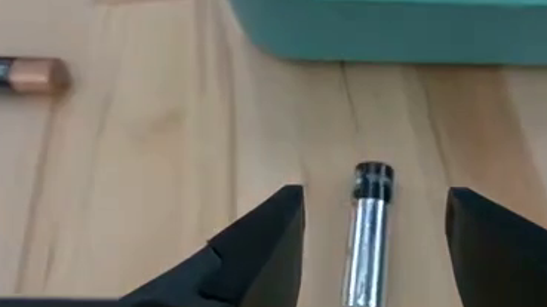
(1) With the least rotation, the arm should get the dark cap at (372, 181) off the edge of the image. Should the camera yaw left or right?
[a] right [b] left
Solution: b
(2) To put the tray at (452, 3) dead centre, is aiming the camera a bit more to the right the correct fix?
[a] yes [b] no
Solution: a
